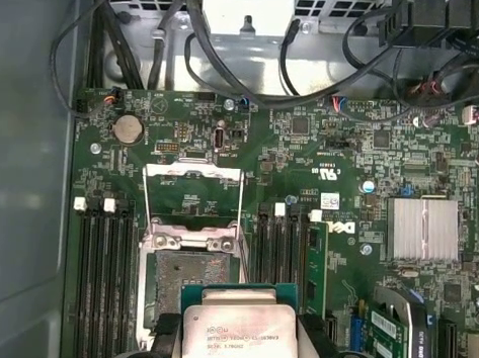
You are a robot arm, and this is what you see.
Which half of the picture (left or right) would you mask so that the finned heatsink stays visible? left
Is there more horizontal room between the finned heatsink and the left edge of the photo than between it and the right edge? yes
